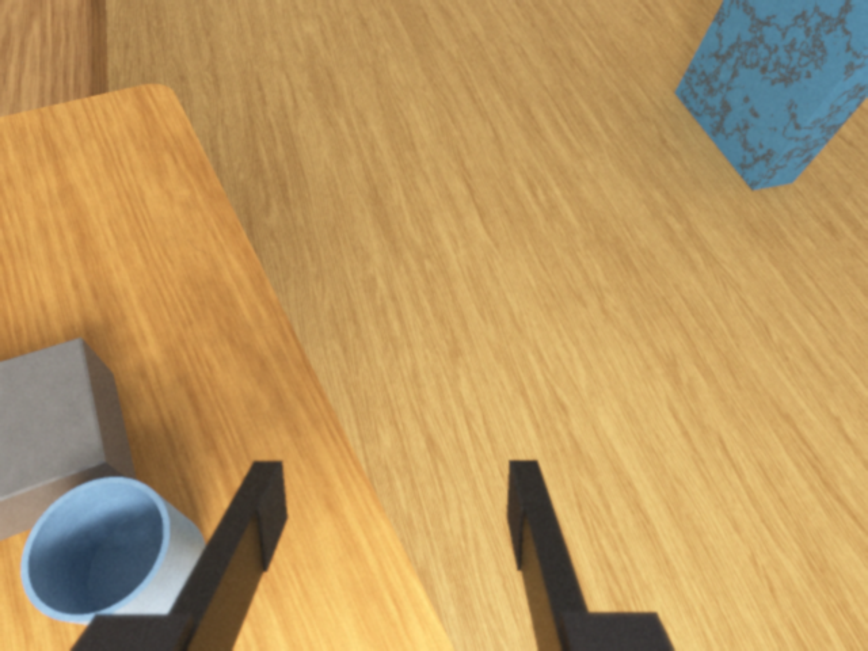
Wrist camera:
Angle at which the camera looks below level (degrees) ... 58
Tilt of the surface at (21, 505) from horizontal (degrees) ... 90
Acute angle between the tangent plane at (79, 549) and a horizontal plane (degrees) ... 90
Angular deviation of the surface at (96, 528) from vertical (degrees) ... 0
